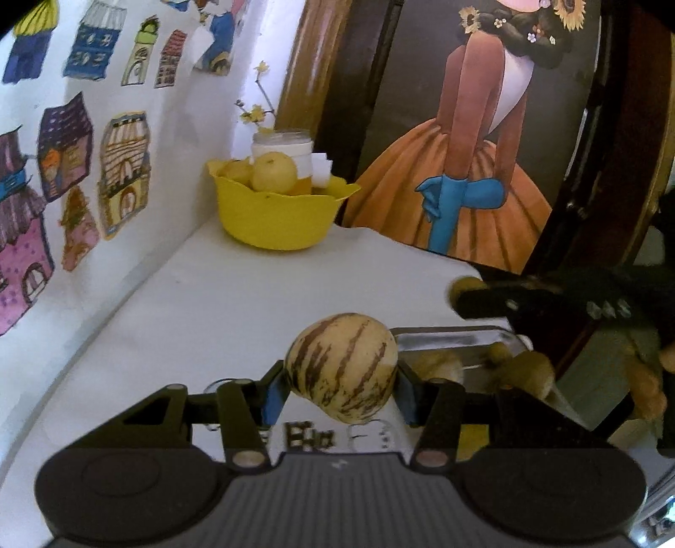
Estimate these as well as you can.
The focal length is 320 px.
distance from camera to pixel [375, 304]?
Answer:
14.9 in.
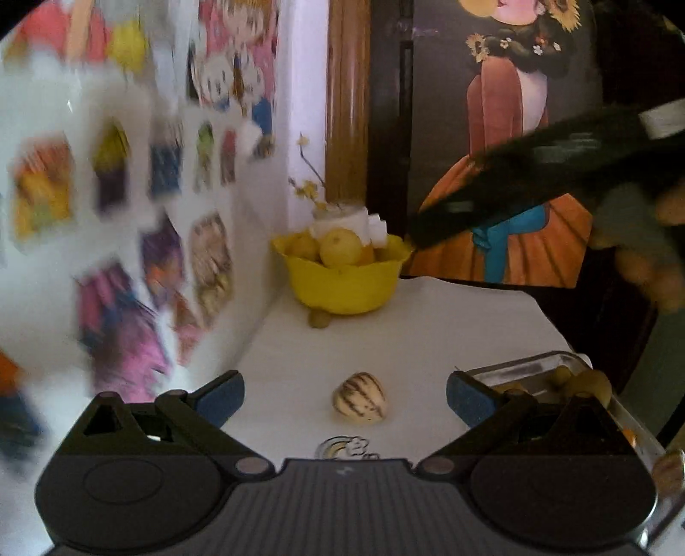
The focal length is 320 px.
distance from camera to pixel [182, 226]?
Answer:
9.2 in.
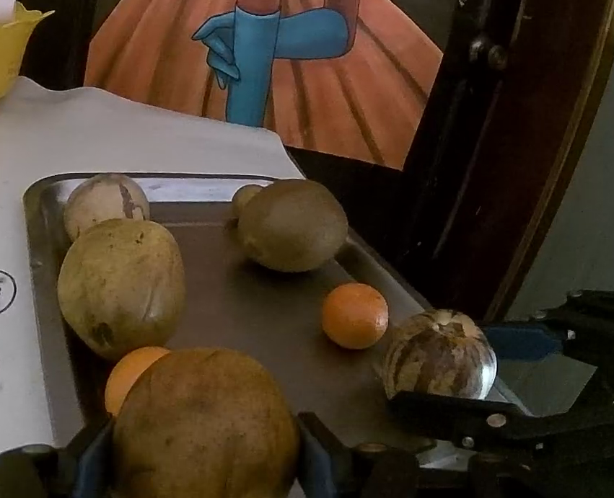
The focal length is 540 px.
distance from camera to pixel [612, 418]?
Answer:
5.9 in.
